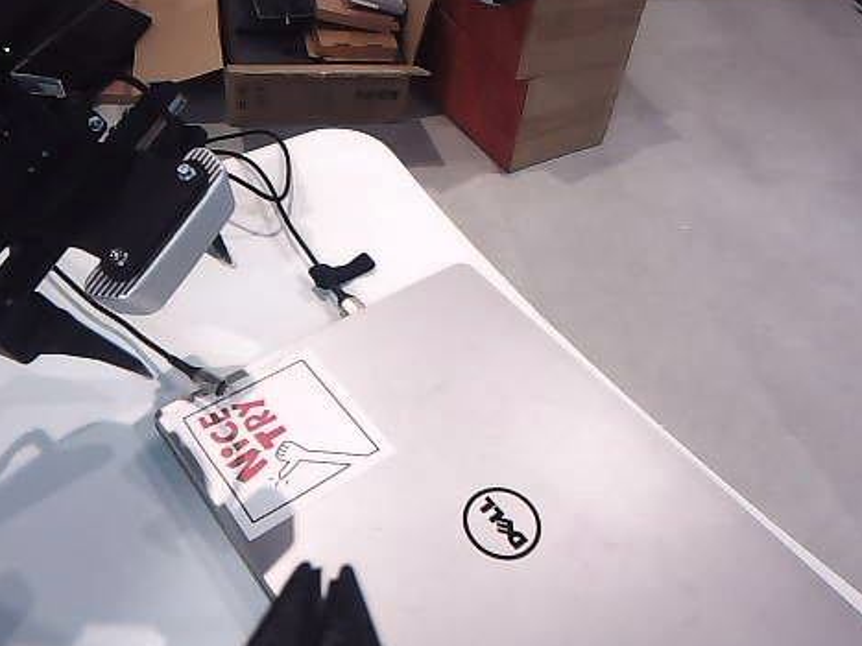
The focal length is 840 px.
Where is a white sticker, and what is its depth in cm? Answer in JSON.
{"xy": [283, 438], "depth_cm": 45.5}
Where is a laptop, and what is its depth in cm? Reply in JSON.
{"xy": [554, 567], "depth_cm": 41.5}
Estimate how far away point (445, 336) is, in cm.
51.8
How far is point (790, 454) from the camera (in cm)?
136.2
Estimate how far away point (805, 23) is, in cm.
255.7
